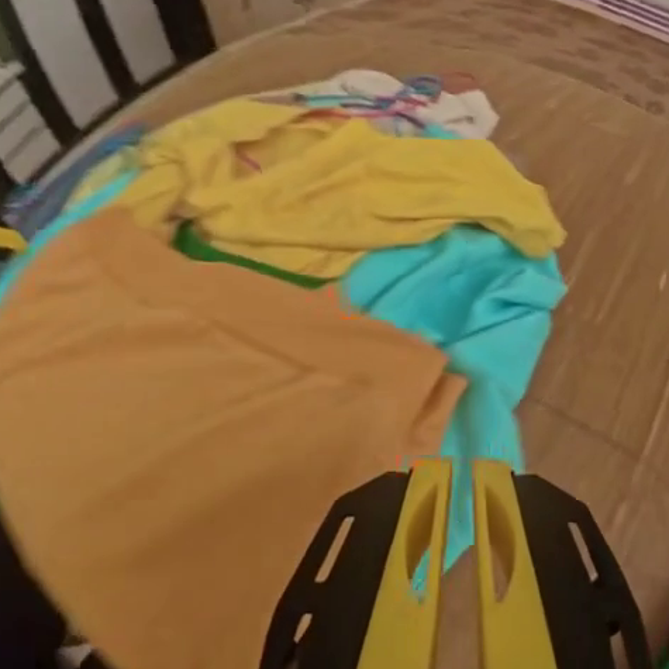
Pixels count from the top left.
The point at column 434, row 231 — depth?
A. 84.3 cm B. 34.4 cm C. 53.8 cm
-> B
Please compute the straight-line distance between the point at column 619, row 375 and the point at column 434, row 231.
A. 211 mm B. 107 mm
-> A
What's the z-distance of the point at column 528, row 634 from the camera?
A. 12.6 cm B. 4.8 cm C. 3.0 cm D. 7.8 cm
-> B
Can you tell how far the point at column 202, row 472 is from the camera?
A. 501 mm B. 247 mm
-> B
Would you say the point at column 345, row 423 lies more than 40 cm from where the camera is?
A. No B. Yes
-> A
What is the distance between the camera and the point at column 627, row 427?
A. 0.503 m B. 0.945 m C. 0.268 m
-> C
